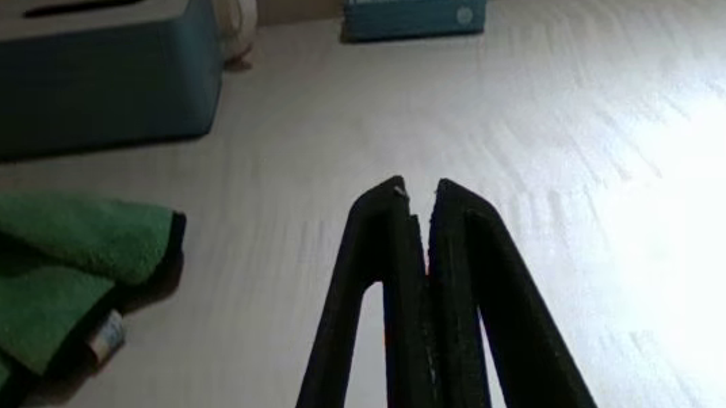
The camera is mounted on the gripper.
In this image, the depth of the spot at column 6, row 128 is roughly 59.9 cm.
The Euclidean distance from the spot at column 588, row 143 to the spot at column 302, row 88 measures 22.5 cm.
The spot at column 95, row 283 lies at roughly 42.9 cm from the camera.
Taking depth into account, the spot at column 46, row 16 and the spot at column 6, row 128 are 8.1 cm apart.
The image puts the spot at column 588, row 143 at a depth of 56.0 cm.
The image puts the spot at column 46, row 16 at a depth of 59.4 cm.
